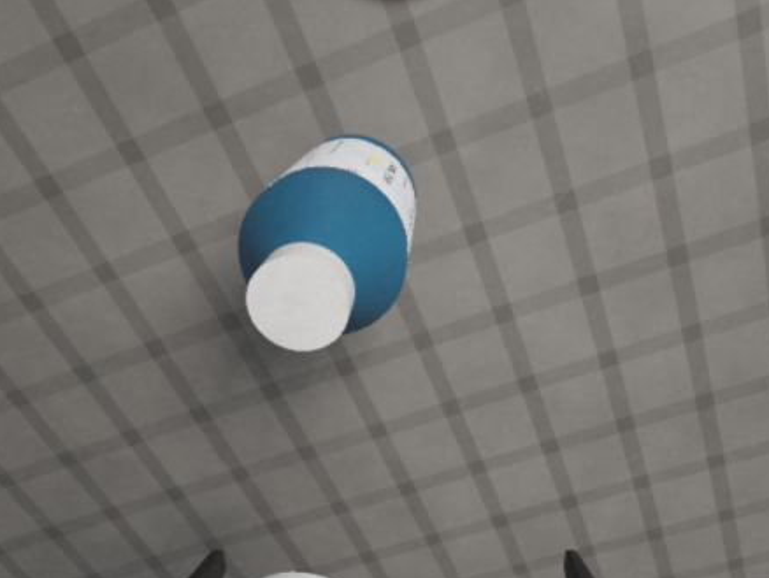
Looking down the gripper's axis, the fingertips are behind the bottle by 67 millimetres.
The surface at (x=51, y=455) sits 314 millimetres from the gripper's fingertips.
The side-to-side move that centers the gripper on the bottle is 22 millimetres left.
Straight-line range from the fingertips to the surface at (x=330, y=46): 223 millimetres.
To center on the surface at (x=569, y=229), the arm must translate right.
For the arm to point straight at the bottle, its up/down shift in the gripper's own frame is 65 millimetres up.
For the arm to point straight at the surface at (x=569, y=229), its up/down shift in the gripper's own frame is 37 millimetres up.
